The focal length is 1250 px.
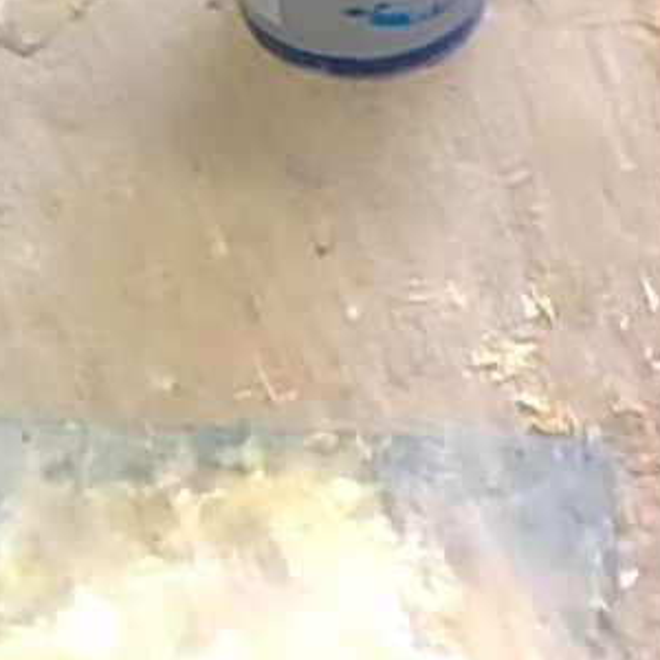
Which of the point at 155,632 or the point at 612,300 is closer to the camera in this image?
the point at 155,632

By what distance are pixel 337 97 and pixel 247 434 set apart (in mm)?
232

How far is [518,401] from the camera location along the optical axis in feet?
2.011

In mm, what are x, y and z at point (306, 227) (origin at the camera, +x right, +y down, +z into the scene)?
(-12, -56, 674)

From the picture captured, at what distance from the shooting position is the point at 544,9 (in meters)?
0.754

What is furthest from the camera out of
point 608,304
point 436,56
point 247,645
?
point 436,56

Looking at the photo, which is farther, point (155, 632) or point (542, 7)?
point (542, 7)

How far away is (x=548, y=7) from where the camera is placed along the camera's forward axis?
75.6 cm

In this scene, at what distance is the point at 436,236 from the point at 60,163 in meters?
0.217

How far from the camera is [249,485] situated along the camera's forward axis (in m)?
0.584

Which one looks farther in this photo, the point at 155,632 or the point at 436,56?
the point at 436,56

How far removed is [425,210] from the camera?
68.1 centimetres

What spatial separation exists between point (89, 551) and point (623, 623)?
240 millimetres

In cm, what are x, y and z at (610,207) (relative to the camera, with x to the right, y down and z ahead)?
(15.4, -6.7, 67.8)

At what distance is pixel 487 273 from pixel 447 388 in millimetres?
74

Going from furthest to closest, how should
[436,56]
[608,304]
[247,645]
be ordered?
1. [436,56]
2. [608,304]
3. [247,645]

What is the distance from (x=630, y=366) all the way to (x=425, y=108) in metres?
0.201

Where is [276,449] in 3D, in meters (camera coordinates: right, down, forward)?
(-0.025, 0.056, 0.594)

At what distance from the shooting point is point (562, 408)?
0.612 metres

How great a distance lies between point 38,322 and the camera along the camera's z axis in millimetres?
651

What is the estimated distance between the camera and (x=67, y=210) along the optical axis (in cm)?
68.9

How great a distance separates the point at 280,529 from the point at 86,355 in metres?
0.143

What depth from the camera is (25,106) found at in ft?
2.390
